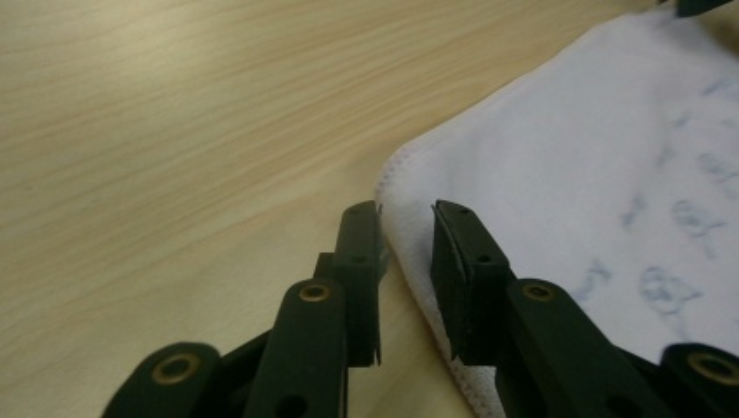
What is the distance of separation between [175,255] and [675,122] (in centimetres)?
27.1

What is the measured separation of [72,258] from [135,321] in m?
0.027

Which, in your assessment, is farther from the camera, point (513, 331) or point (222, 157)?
point (222, 157)

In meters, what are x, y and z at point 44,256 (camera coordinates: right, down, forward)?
(-0.091, 0.013, 0.105)

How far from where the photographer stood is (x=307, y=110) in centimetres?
15.8

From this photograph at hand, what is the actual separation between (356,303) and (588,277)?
4.32 inches

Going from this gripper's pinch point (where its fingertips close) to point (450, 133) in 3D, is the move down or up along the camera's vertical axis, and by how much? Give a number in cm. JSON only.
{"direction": "up", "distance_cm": 4.0}

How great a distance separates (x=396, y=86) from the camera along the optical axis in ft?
0.591

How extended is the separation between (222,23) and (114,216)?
0.338ft

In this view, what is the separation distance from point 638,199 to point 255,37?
0.195 meters

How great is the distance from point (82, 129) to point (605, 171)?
219mm

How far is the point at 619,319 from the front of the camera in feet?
0.440

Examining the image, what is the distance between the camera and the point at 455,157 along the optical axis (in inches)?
6.10

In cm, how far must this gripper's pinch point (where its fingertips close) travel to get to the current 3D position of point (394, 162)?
3.2

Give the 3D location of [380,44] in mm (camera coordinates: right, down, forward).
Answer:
(6, -84, 192)

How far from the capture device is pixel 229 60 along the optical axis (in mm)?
160

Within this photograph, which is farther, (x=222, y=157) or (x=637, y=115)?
(x=637, y=115)

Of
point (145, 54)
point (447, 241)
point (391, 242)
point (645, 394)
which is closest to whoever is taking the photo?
point (645, 394)

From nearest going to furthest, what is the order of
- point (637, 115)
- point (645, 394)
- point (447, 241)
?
point (645, 394)
point (447, 241)
point (637, 115)

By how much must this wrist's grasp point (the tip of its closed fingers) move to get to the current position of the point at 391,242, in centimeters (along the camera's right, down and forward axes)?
(-0.3, 0.3, 0.5)

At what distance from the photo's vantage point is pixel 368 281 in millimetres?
75

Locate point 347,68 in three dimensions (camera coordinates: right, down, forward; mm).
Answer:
(-10, -66, 177)

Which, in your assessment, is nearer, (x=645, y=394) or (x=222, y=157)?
(x=645, y=394)

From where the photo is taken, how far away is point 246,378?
0.065 meters

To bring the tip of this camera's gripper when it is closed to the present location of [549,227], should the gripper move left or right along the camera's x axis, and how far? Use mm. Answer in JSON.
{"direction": "right", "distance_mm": 64}

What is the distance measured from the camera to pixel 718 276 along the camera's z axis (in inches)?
6.62

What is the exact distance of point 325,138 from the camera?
15.3 centimetres
